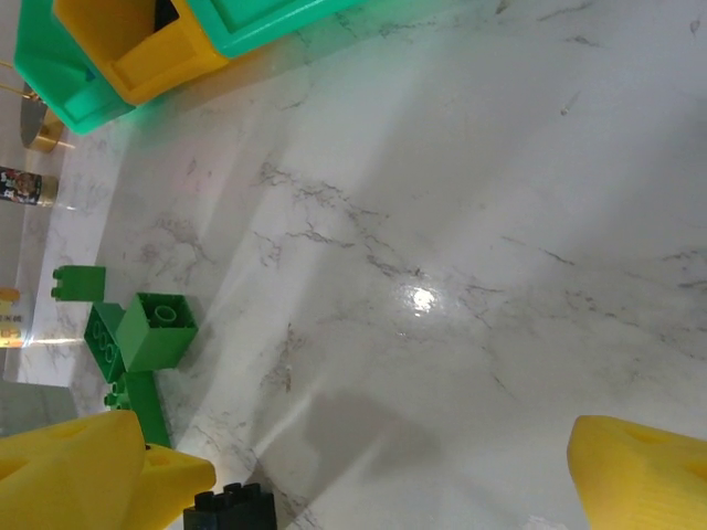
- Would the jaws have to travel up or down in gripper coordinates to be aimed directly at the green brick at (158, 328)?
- Down.
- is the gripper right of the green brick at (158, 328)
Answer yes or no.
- Yes.
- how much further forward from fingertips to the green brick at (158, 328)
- Around 146 mm.
